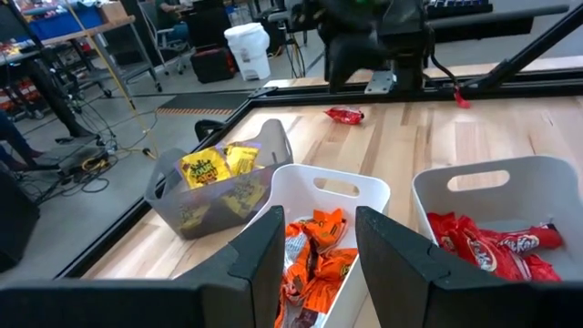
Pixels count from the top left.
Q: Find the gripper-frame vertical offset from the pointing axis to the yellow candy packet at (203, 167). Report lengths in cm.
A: 8.8 cm down
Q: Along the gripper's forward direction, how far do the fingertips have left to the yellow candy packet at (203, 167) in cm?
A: 29.7 cm
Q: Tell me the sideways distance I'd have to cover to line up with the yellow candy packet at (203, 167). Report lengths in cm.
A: 14.0 cm to the left
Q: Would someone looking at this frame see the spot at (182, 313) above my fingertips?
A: no
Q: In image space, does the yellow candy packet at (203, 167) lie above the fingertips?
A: yes
